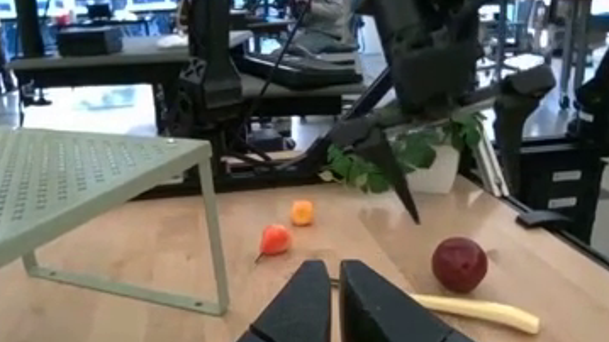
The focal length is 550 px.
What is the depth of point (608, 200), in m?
2.754
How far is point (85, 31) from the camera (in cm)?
119.1
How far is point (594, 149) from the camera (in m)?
0.823
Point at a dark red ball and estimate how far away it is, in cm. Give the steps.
Location: (460, 259)
Endpoints: (440, 244), (479, 284)
Apparent span = √((479 − 440)² + (284 − 244)²) = 56 px
Physical span ≈ 4.6 cm
Depth = focal length × physical span ÷ apparent span = 550 × 4.6 ÷ 56 = 45.2 cm
